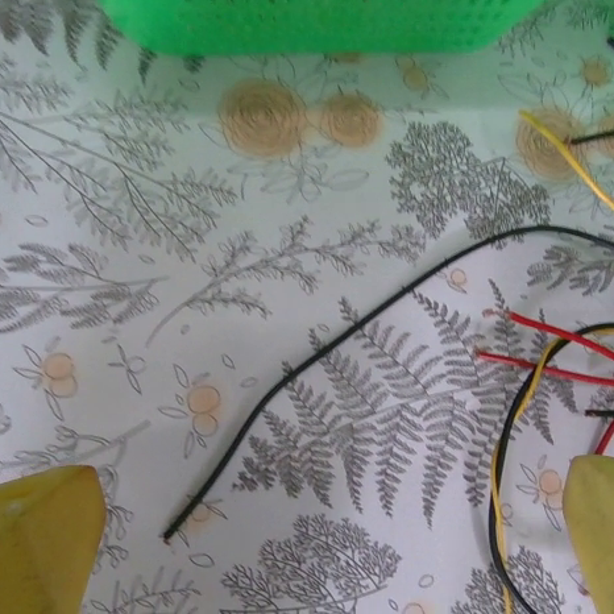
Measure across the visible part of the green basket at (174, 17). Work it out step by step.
Physical size ≈ 17.1 cm
Edge pixels: (112, 18), (519, 18)
Size in pixels = 519 - 112 = 407 px
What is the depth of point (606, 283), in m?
0.25
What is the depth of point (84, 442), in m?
0.20
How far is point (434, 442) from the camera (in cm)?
22.1
